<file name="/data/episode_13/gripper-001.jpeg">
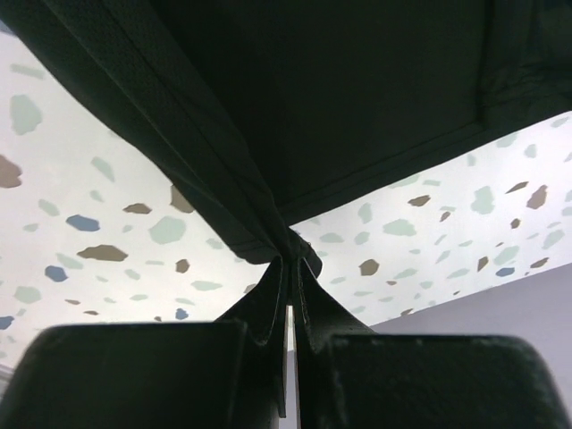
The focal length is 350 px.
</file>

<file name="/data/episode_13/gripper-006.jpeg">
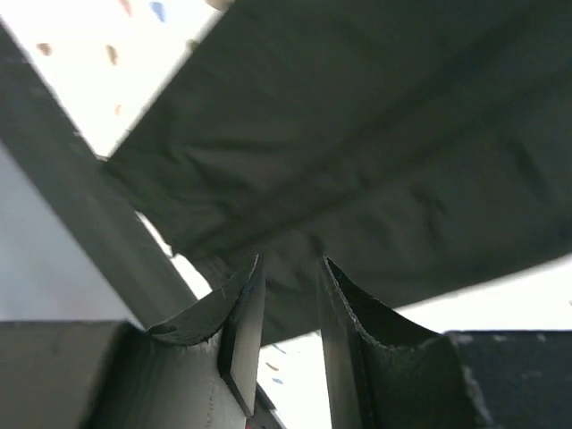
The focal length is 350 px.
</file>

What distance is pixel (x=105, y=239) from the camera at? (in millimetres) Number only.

364

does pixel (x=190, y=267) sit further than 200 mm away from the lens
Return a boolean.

True

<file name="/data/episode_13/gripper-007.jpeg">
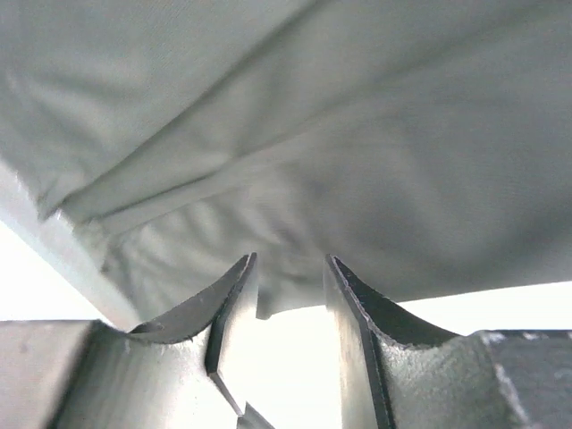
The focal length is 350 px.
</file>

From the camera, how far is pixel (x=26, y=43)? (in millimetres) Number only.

174

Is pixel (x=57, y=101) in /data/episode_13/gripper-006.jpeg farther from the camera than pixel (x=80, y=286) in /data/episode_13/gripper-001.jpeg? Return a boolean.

True

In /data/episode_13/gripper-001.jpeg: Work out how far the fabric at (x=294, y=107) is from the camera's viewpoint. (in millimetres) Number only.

156

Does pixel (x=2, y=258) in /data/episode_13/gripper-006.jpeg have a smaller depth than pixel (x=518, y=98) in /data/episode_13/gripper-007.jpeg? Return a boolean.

False

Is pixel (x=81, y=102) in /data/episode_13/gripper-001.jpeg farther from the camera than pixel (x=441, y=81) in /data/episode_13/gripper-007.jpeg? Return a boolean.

True

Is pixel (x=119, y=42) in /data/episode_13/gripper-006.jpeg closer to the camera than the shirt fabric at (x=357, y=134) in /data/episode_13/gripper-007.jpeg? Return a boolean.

False

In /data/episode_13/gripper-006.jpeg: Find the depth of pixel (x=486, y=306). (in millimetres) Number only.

238

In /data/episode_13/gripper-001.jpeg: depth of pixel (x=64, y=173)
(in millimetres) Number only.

164

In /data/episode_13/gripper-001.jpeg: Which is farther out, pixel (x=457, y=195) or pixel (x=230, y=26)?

pixel (x=457, y=195)

